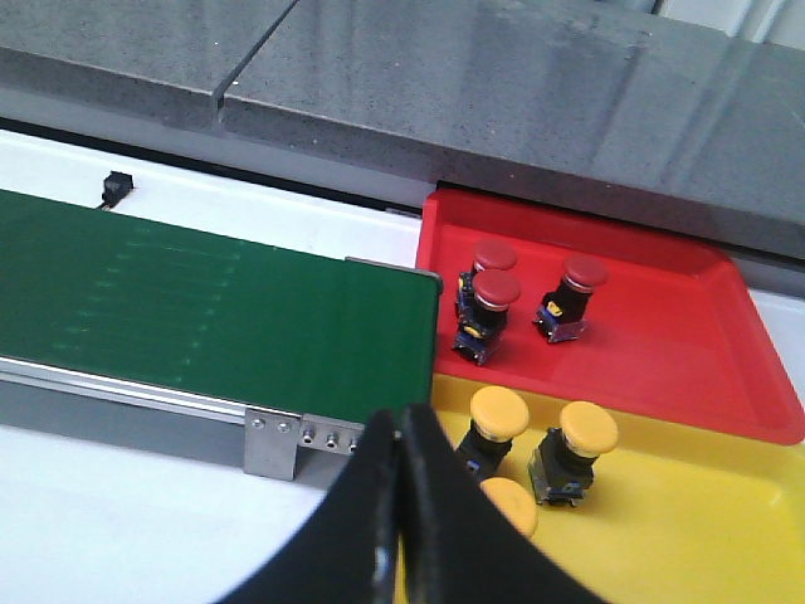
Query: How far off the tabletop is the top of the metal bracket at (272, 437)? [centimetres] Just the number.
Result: 6.5
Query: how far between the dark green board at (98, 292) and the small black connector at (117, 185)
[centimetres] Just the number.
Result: 22.6
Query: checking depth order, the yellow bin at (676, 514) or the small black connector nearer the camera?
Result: yellow bin
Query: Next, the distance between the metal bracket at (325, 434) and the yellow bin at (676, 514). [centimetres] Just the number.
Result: 26.1
